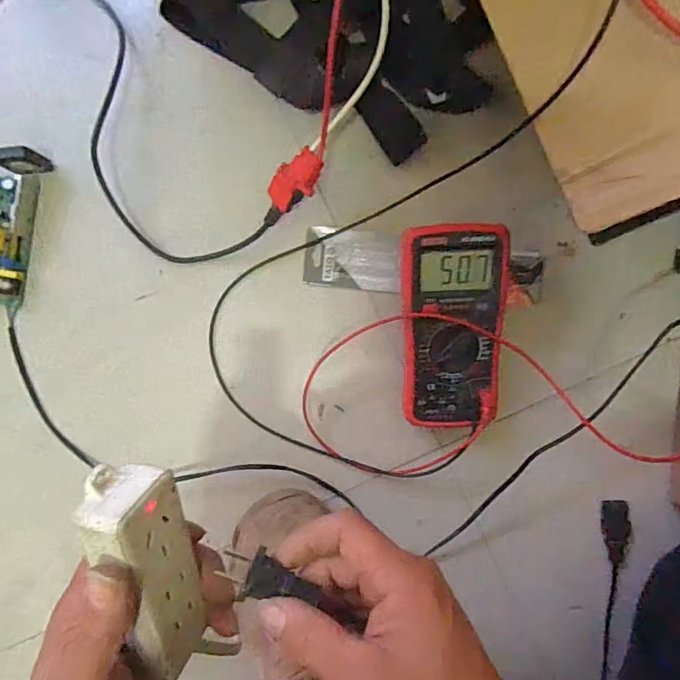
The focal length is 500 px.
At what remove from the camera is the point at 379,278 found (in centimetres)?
50.3

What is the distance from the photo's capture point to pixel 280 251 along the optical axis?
514 millimetres

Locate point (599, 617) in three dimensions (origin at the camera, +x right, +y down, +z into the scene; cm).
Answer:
(26.4, 28.2, 49.5)

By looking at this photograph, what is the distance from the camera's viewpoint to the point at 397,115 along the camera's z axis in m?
0.485

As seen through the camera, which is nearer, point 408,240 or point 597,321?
point 408,240

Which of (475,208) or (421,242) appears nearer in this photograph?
(421,242)

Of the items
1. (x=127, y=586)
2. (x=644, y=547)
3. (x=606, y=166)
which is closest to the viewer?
(x=127, y=586)

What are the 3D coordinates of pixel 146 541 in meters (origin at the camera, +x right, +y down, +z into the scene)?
(-0.090, 0.094, 0.229)

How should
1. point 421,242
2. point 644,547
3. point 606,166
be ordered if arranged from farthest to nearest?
point 644,547 → point 421,242 → point 606,166

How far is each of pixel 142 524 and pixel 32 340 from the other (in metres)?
0.381

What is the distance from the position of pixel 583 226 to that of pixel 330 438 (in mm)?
297

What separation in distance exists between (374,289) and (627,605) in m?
0.399

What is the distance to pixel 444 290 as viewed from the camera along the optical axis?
1.450 ft

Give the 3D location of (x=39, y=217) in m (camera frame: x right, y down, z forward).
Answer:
(-0.300, -0.121, 0.508)

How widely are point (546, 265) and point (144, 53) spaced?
1.461 feet

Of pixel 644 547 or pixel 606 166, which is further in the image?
pixel 644 547

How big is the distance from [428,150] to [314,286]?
0.169 metres

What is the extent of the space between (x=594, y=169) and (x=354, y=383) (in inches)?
10.92

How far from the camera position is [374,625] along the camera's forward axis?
0.767 ft

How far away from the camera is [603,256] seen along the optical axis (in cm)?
49.1

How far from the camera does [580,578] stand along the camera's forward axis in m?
0.511

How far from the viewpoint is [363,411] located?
50.8 cm

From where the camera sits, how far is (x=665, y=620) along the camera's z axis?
1.502 feet
